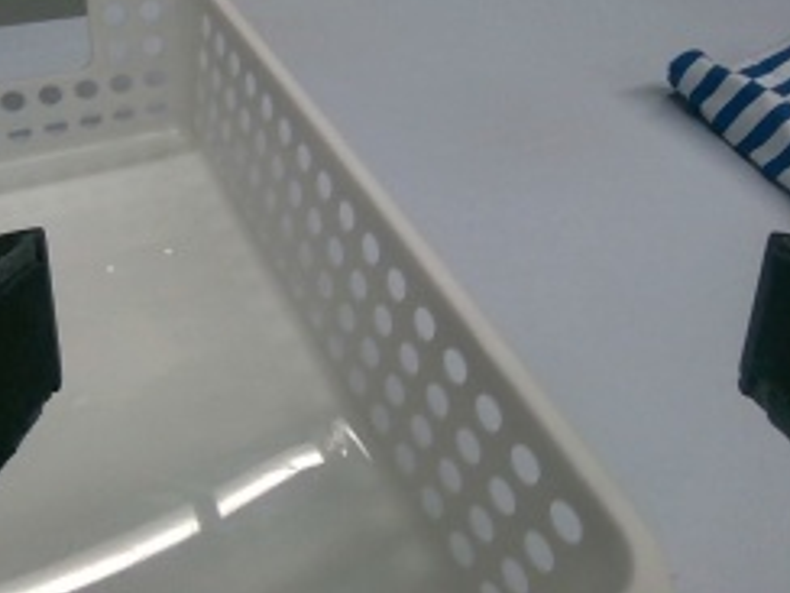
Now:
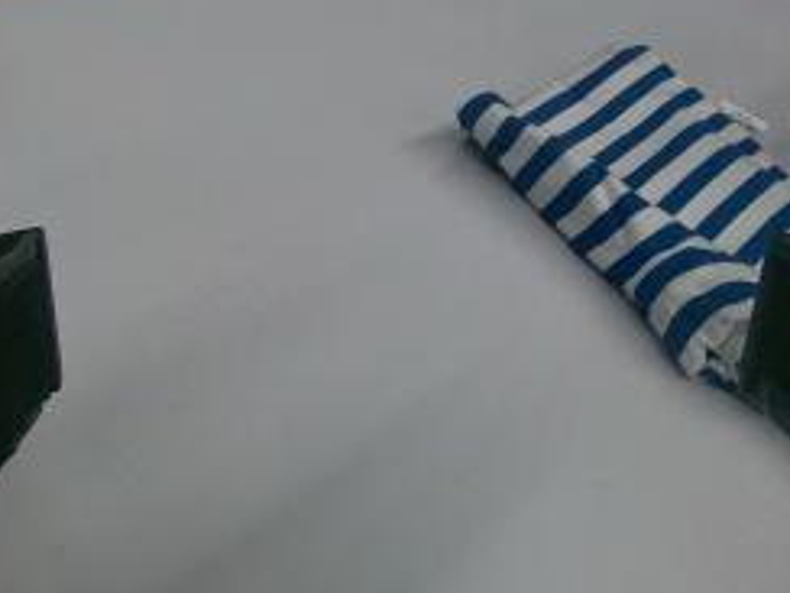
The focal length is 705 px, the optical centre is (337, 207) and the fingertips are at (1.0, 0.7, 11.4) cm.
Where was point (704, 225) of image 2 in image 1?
out of view
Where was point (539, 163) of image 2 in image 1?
[738, 103]
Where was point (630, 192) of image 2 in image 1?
out of view
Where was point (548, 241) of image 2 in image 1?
[742, 167]
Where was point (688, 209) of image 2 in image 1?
out of view
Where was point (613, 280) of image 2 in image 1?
out of view
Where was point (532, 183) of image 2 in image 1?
[730, 121]
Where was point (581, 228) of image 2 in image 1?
[773, 155]
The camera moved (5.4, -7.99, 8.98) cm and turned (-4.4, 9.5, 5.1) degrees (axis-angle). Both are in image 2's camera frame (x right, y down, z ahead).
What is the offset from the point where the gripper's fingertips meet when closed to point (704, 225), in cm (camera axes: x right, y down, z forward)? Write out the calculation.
Same point in image 1: out of view, so can't triangulate
Estimated depth: about 30.5 cm
Right of the camera = (x - centre x) * depth / focal length = (704 - 337) * 30.5 / 705 = 15.9 cm
Down from the camera = (y - centre y) * depth / focal length = (225 - 207) * 30.5 / 705 = 0.8 cm
Offset = (right, down, depth) - fingertips = (15.9, 0.8, 30.5) - (1.0, 0.7, 11.4) = (14.9, 0.1, 19.1) cm
Between the fingers? no
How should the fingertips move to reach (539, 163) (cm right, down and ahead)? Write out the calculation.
Same point in image 1: (738, 103)
Lens distortion: small
Without the rotation = (738, 103) rotated by (4.4, -9.5, -5.1) degrees = (588, 28)
Parallax in y = 28 - 163 = -135 px
Pixels from centre = 28 - 207 = -179 px
Depth = (focal length * move down - pixels from centre * move ahead) / parallax = (705 * (-7.99) - (-179) * 8.98) / (-135) = (-5632.95 - (-1607.42)) / (-135) = -4025.53 / (-135) = 29.8 cm
Right of the camera = (x - centre x) * depth / focal length = (539 - 337) * 29.8 / 705 = 8.5 cm
Down from the camera = (y - centre y) * depth / focal length = (163 - 207) * 29.8 / 705 = -1.9 cm
Offset = (right, down, depth) - fingertips = (8.5, -1.9, 29.8) - (1.0, 0.7, 11.4) = (7.5, -2.6, 18.4) cm
Between the fingers? no
